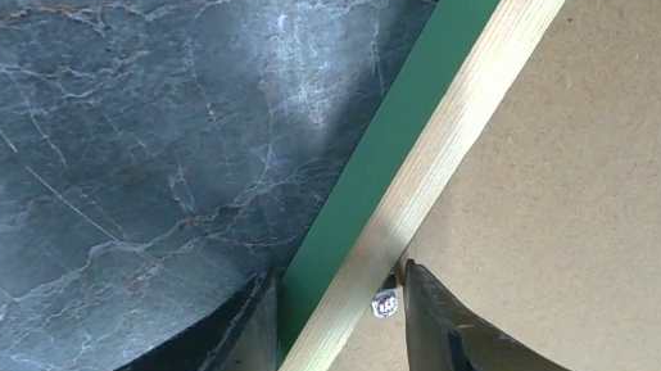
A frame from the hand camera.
Question: How far do I need to slide sideways to line up with the hardboard near (x=650, y=230), in inches? Roughly is fine.
Answer: 4 right

Question: Tool tip moves 3 inches along its heading. Still short of the hardboard near (x=650, y=230) afterwards?
Answer: nope

